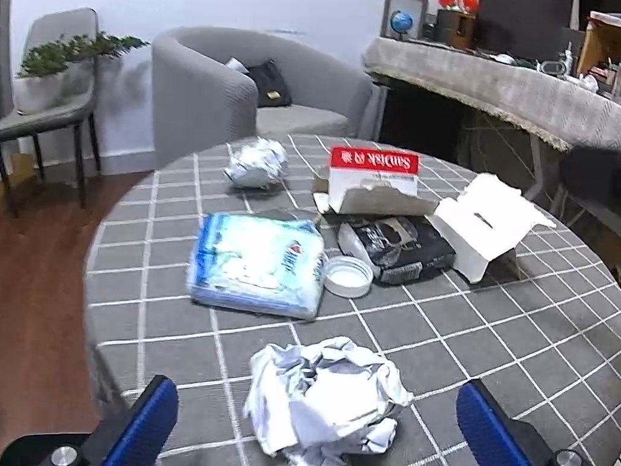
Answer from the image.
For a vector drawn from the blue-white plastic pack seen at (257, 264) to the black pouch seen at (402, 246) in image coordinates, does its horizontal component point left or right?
right
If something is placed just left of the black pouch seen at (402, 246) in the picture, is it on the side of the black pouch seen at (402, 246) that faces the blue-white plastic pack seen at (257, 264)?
yes
